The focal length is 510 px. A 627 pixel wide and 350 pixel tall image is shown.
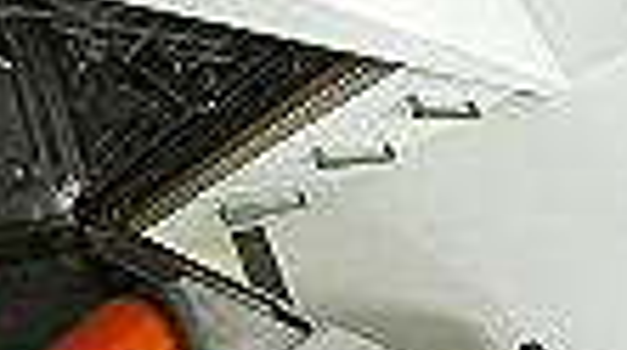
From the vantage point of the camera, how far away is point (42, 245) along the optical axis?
812 mm

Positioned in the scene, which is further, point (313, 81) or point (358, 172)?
point (358, 172)

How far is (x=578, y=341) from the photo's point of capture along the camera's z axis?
0.986 meters

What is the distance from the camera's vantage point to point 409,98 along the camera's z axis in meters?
0.736

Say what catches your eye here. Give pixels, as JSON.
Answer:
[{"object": "rack", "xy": [149, 47]}]

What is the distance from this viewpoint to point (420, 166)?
111.6 cm

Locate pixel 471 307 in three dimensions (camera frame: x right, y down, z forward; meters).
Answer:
(0.326, 0.275, 1.095)

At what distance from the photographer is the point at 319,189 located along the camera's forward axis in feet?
3.793

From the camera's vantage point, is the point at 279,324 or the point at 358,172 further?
the point at 358,172

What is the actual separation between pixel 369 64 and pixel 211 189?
32.8cm

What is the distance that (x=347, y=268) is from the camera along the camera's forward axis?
126.4 cm

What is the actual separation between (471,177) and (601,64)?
0.301 meters

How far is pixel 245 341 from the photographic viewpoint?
0.538 metres

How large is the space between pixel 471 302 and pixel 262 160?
596 mm

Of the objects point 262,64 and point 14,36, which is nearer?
point 262,64

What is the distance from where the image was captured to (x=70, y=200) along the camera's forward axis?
3.010 feet

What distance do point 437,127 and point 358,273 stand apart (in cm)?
42.9

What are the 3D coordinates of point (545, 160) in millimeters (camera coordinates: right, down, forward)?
(430, -27, 989)
